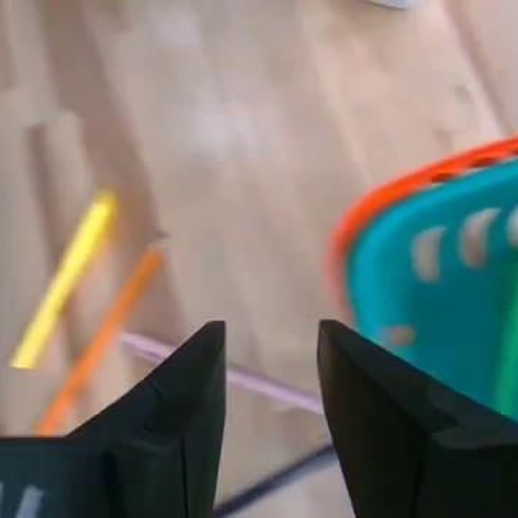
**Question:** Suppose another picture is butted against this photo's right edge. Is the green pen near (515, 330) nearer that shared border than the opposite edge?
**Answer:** yes

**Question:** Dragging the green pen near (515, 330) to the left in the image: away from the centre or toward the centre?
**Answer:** toward the centre

